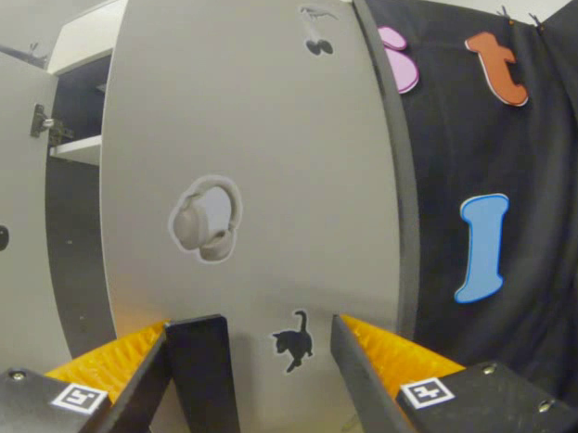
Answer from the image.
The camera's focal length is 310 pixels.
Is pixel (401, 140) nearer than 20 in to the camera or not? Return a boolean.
true
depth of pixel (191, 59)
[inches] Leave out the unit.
5.9
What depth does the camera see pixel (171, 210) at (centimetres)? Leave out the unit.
14.2
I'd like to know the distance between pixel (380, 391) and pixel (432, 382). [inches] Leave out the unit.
0.7
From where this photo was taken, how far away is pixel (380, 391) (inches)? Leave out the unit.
3.2
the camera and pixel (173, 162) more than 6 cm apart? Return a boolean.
true
